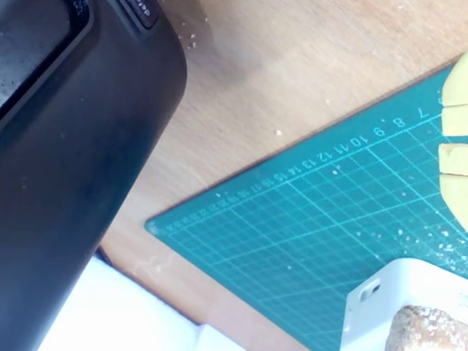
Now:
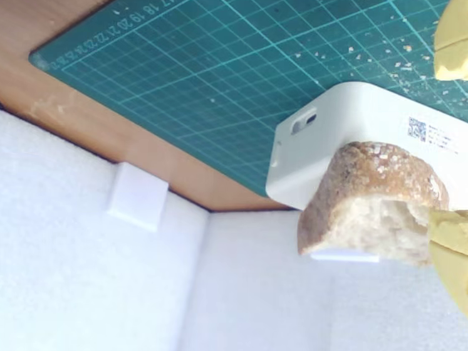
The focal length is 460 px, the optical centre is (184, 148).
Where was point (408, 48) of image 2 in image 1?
[445, 233]
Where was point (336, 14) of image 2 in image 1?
[384, 205]
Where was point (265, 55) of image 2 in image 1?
[332, 232]
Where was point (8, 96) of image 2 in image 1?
[118, 255]
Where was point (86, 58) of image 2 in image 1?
[189, 227]
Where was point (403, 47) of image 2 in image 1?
[442, 233]
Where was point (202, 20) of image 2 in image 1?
[281, 204]
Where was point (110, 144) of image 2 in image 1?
[195, 304]
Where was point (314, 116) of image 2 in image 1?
[378, 286]
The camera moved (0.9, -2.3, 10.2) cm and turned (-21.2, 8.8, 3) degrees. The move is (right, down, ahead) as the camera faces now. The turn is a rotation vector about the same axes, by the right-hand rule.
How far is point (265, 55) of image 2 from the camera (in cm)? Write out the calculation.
Same point in image 1: (332, 232)
Lens distortion: small
Corrected for the turn = (332, 232) rotated by (21.2, -8.8, -3) degrees = (257, 54)
Disparity in x = 257 - 265 = -8 px, too small to triangulate
Estimated depth ≈ 30.9 cm
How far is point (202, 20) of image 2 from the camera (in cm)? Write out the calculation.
Same point in image 1: (281, 204)
Lens distortion: small
Corrected for the turn = (281, 204) rotated by (21.2, -8.8, -3) degrees = (208, 28)
Disparity in y = 28 - 20 = 8 px, too small to triangulate
Estimated depth ≈ 29.3 cm
